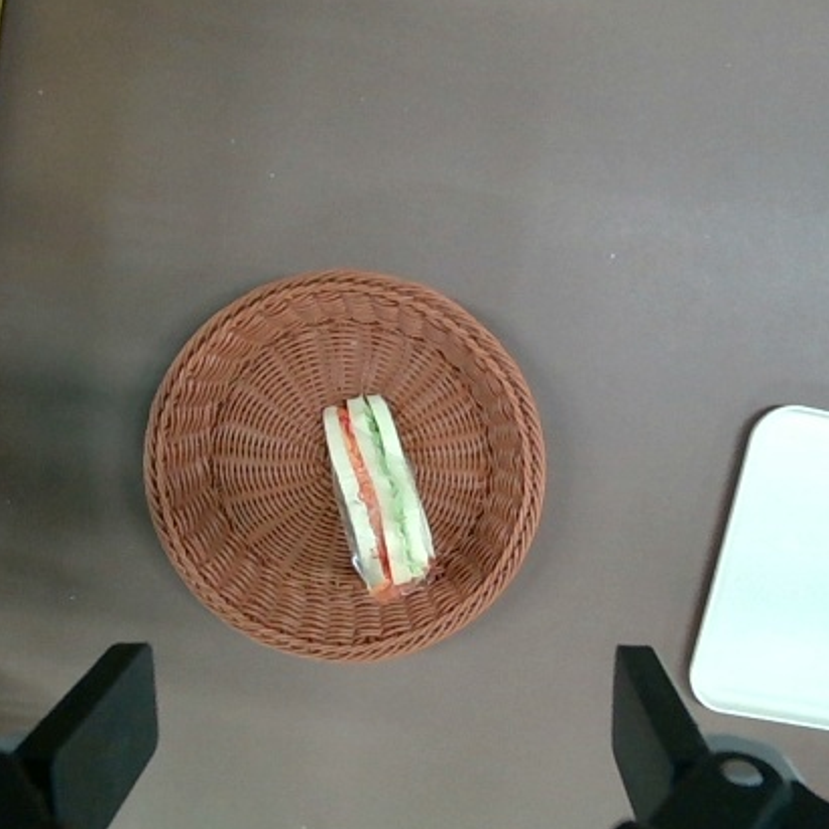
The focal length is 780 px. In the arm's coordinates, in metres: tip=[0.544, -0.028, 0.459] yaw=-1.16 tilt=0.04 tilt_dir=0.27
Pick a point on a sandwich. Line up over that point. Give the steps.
Sandwich: pixel (378, 497)
Going straight down, the gripper lands at: (426, 403)
Error right in the picture ~ -0.033 m
Error up in the picture ~ -0.055 m
Picture right, in the arm's axes = (cos(yaw), sin(yaw)) = (cos(-1.16), sin(-1.16)) = (0.399, -0.917)
Picture up, in the arm's axes = (-sin(yaw), cos(yaw)) = (0.917, 0.399)
Move = error right * picture right + error up * picture up = -0.033 * (0.399, -0.917) + (-0.055) * (0.917, 0.399) = (-0.064, 0.008) m
New position = tip + move = (0.544, -0.028) + (-0.064, 0.008) = (0.480, -0.020) m
Length of the move = sqrt((-0.064)**2 + 0.008**2) = 0.064 m
Lined up already (within 0.02 m)? 0.064 >= 0.02, so no
